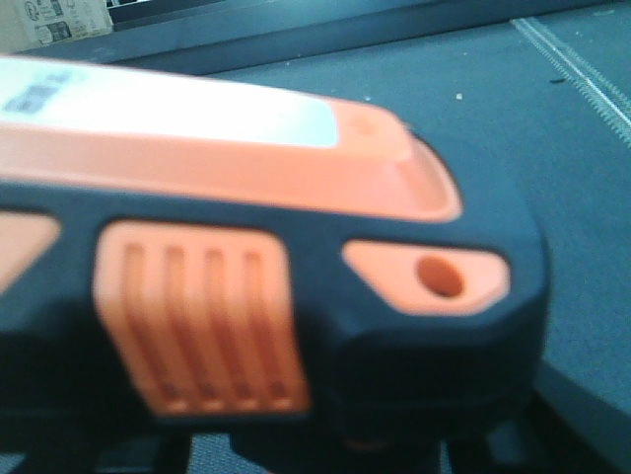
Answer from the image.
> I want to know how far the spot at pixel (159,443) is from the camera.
It's 8.5 centimetres away.
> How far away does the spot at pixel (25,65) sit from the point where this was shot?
It's roughly 7.2 centimetres from the lens.
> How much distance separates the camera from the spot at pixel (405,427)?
Estimated at 5.9 centimetres.
